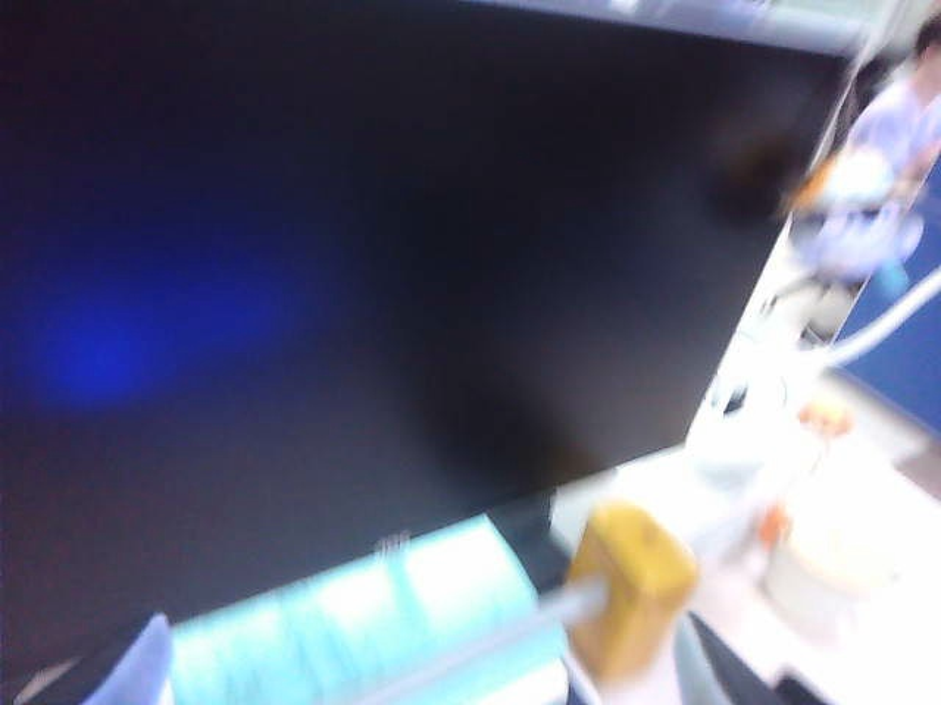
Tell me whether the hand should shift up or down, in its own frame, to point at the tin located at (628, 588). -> down
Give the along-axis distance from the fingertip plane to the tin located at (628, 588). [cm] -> 28.8 cm
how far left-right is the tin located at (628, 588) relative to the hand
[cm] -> right 11.5 cm
